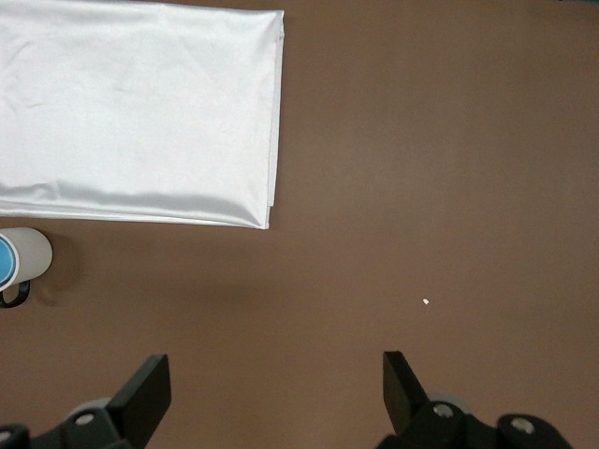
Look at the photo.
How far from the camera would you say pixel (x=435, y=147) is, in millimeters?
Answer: Around 601 millimeters.
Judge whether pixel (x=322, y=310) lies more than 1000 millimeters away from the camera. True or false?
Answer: False
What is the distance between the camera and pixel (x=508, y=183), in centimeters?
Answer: Maybe 60.6 centimeters.
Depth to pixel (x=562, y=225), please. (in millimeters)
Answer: 612 millimeters or so.
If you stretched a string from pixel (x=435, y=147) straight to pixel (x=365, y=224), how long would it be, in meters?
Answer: About 0.174 meters.
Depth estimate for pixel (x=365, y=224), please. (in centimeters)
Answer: Its depth is about 60.8 centimeters.
